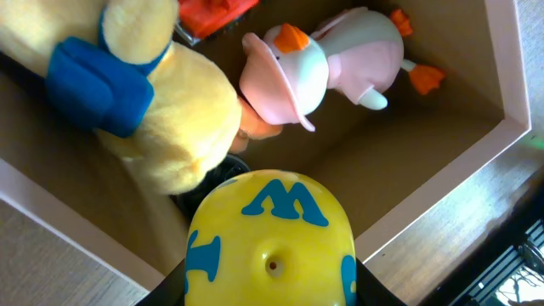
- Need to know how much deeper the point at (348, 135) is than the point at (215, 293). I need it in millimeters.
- about 168 mm
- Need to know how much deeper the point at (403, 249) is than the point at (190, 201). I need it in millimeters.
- about 122 mm
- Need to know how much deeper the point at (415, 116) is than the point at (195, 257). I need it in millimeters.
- about 135 mm
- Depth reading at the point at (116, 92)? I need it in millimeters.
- about 100 mm
